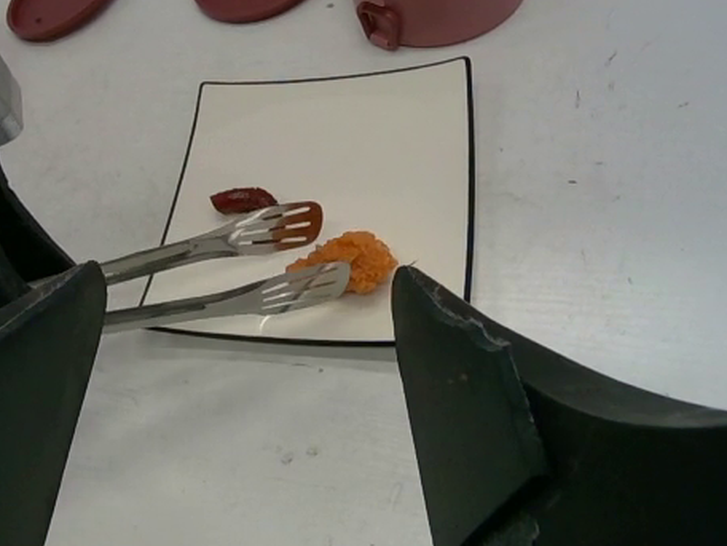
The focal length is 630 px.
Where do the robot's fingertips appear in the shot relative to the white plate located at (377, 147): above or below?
below

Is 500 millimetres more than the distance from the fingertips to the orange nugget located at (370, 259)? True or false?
true

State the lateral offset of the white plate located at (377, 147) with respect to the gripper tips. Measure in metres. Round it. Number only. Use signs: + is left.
-0.08

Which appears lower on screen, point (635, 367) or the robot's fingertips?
point (635, 367)

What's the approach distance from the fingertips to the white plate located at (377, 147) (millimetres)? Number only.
236

